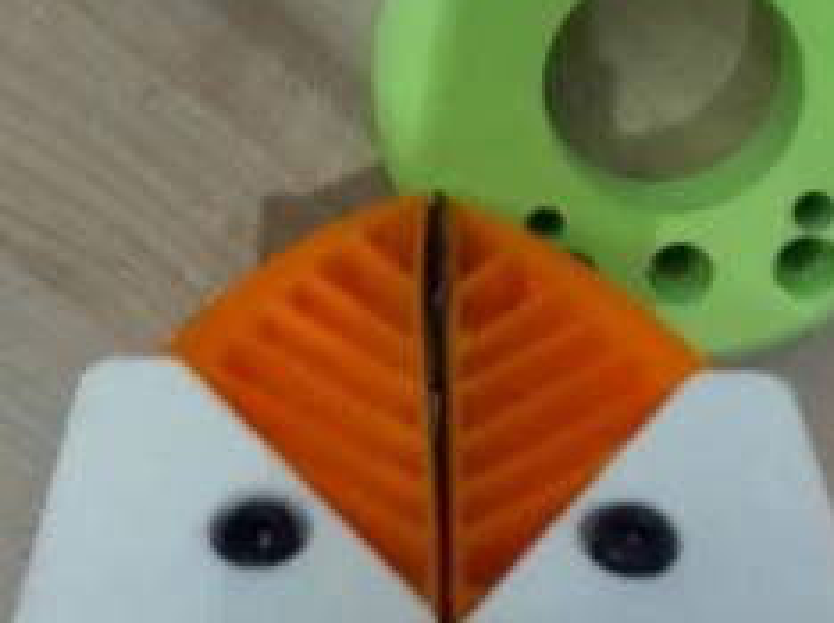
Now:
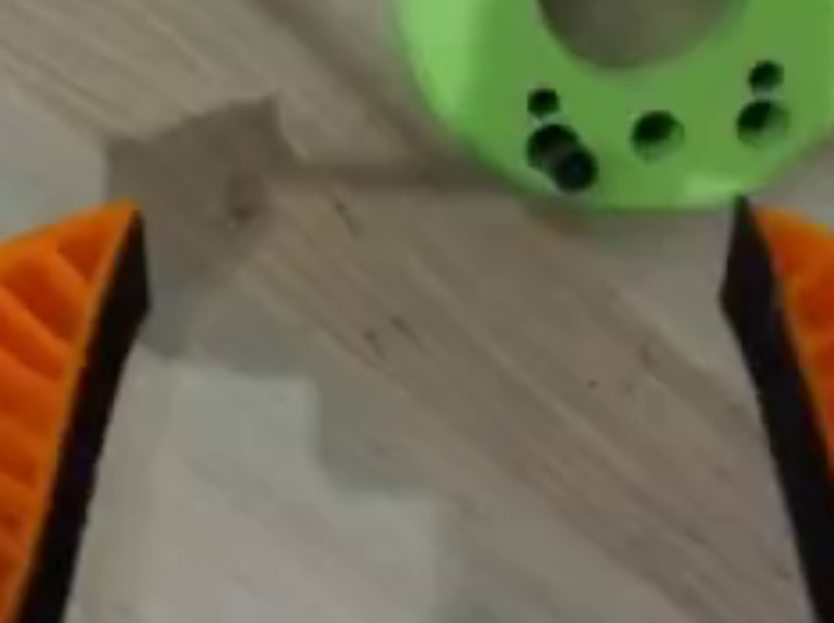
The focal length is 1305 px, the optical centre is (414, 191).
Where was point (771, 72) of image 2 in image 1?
[822, 205]
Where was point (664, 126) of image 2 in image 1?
[689, 260]
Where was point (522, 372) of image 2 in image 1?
hidden
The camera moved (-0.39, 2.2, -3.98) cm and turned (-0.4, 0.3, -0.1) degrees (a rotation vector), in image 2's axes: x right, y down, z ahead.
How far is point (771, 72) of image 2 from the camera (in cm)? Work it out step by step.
Same point in image 1: (822, 205)
Lens distortion: small
Corrected for the turn = (822, 205) rotated by (0.4, -0.3, 0.1) degrees = (814, 197)
Shift in y = 197 - 72 = 125 px
Pixels from centre = 197 - 191 = 6 px
Depth = (focal length · move down - pixels from centre · move ahead) / shift = (1305 · 2.2 - 6 · (-3.98)) / 125 = (2871 - (-23.88)) / 125 = 2894.88 / 125 = 23.2 cm
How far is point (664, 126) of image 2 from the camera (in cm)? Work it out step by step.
Same point in image 1: (689, 260)
Lens distortion: small
Corrected for the turn = (689, 260) rotated by (0.4, -0.3, 0.1) degrees = (682, 251)
Shift in y = 251 - 126 = 125 px
Pixels from centre = 251 - 191 = 60 px
Depth = (focal length · move down - pixels from centre · move ahead) / shift = (1305 · 2.2 - 60 · (-3.98)) / 125 = (2871 - (-238.8)) / 125 = 3109.8 / 125 = 24.9 cm
